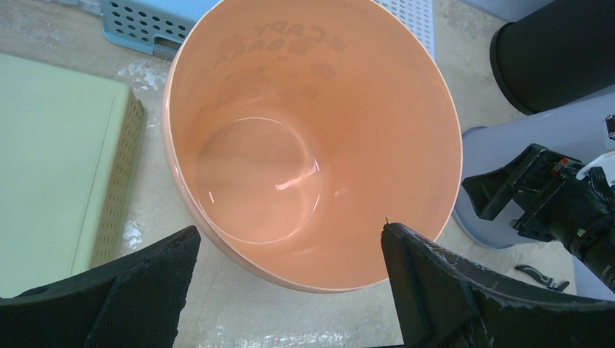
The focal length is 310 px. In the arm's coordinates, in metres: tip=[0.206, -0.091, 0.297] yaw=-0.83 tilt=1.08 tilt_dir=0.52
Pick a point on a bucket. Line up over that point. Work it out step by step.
Bucket: pixel (312, 134)
Spot straight below the gripper: (222, 238)
Offset right in the image ~ 0.119 m
Offset up in the image ~ 0.153 m
Image right, in the arm's axes = (cos(yaw), sin(yaw)) = (cos(-0.83), sin(-0.83)) = (0.675, -0.738)
Image up, in the arm's axes = (-sin(yaw), cos(yaw)) = (0.738, 0.675)
Move = offset right * image right + offset up * image up = 0.119 * (0.675, -0.738) + 0.153 * (0.738, 0.675) = (0.193, 0.015) m
Goal = tip + move = (0.206, -0.091) + (0.193, 0.015) = (0.399, -0.076) m
Length of the move = sqrt(0.193**2 + 0.015**2) = 0.194 m
Lined up before moving (within 0.02 m)? 0.194 >= 0.02, so no
